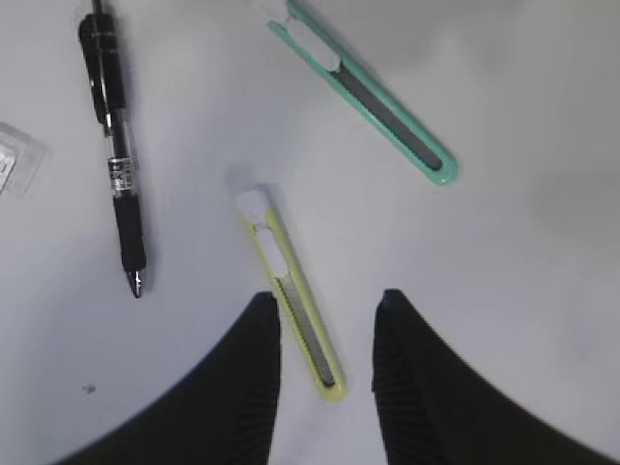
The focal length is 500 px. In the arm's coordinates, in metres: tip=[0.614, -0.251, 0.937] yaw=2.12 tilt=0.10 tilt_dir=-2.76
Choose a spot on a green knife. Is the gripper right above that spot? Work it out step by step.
Green knife: pixel (358, 84)
Where the gripper would land: (314, 162)
Offset right in the image: about 0.021 m
Offset up in the image: about 0.039 m
Image right, in the arm's axes = (cos(yaw), sin(yaw)) = (cos(2.12), sin(2.12)) = (-0.522, 0.853)
Image up, in the arm's axes = (-sin(yaw), cos(yaw)) = (-0.853, -0.522)
Move = offset right * image right + offset up * image up = 0.021 * (-0.522, 0.853) + 0.039 * (-0.853, -0.522) = (-0.044, -0.002) m
New position = tip + move = (0.614, -0.251) + (-0.044, -0.002) = (0.570, -0.253) m
Length of the move = sqrt((-0.044)^2 + (-0.002)^2) = 0.044 m
Lined up (within 0.02 m)? 0.044 >= 0.02, so no
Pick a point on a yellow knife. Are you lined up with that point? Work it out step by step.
Yellow knife: pixel (289, 291)
Where the gripper would land: (314, 162)
Offset right in the image: about -0.014 m
Offset up in the image: about -0.067 m
Image right, in the arm's axes = (cos(yaw), sin(yaw)) = (cos(2.12), sin(2.12)) = (-0.522, 0.853)
Image up, in the arm's axes = (-sin(yaw), cos(yaw)) = (-0.853, -0.522)
Move = offset right * image right + offset up * image up = -0.014 * (-0.522, 0.853) + (-0.067) * (-0.853, -0.522) = (0.064, 0.023) m
New position = tip + move = (0.614, -0.251) + (0.064, 0.023) = (0.678, -0.228) m
Length of the move = sqrt(0.064^2 + 0.023^2) = 0.068 m
Lined up (within 0.02 m)? 0.068 >= 0.02, so no
